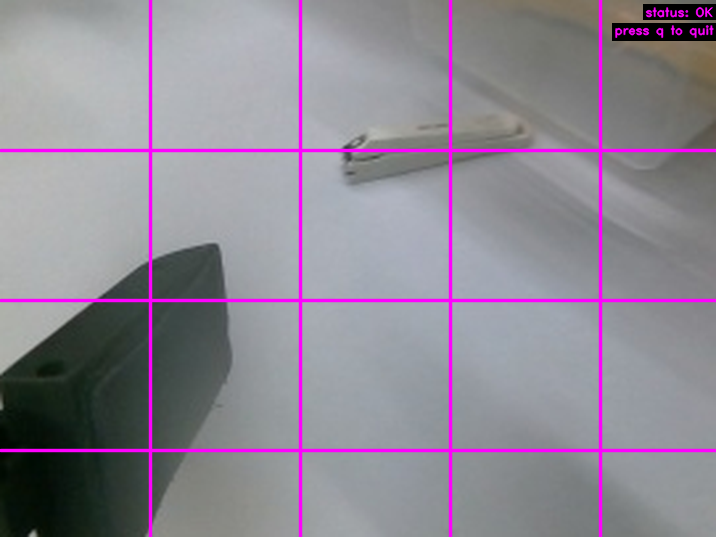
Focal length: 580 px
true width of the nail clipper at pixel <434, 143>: 1.6 centimeters
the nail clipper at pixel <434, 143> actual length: 7.0 centimeters
